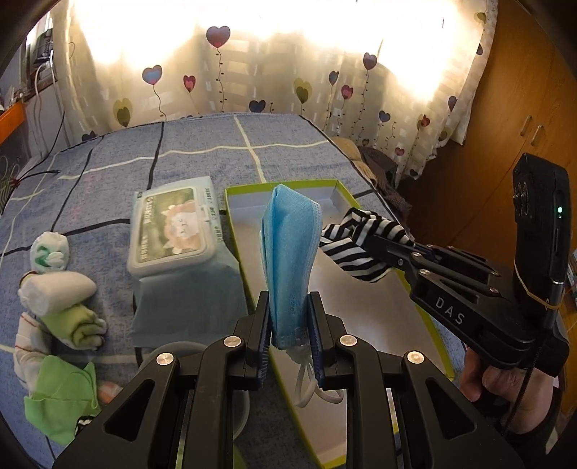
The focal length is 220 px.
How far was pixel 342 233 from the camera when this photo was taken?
0.195 m

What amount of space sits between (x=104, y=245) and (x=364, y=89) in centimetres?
79.6

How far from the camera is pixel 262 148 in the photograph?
0.365 meters

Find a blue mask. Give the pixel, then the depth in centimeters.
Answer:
[290, 253], 10.6 centimeters

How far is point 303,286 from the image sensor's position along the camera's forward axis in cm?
10.6

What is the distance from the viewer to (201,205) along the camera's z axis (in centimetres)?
17.1

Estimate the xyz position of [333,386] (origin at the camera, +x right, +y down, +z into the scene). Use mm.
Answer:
(17, 51, 65)

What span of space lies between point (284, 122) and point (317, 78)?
0.625 ft

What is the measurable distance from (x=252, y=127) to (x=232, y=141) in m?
0.082

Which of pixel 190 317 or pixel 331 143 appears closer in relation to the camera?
pixel 190 317

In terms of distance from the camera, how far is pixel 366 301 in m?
0.214

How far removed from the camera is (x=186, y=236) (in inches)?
5.64

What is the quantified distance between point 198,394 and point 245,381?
19 mm

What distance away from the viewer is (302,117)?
1.580ft

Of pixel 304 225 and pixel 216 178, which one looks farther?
pixel 216 178

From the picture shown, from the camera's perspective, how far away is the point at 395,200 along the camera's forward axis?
27.06 inches

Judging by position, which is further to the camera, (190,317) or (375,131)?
(375,131)

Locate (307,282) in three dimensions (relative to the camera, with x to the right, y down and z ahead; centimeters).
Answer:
(1.0, 2.0, 10.8)
